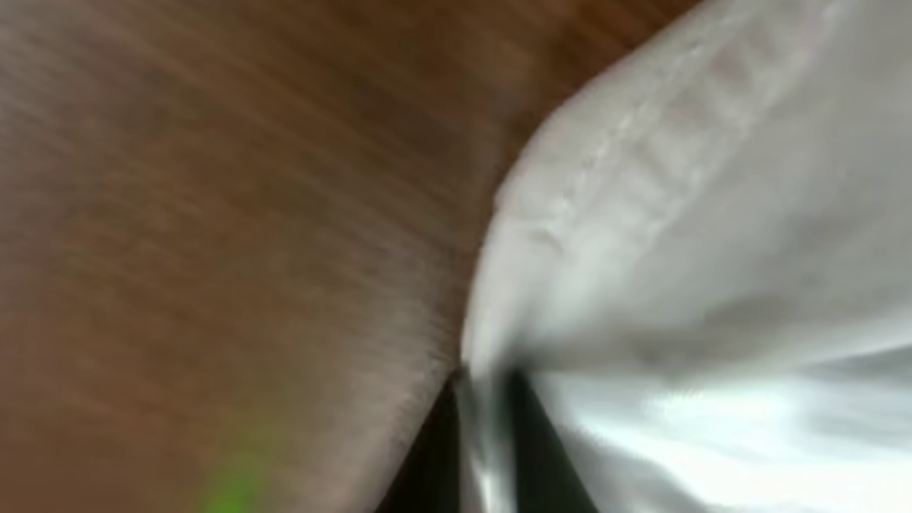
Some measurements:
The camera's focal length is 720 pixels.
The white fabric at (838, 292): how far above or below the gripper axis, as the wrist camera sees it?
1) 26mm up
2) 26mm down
1

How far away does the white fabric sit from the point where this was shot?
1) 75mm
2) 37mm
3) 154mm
1

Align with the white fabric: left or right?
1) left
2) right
2

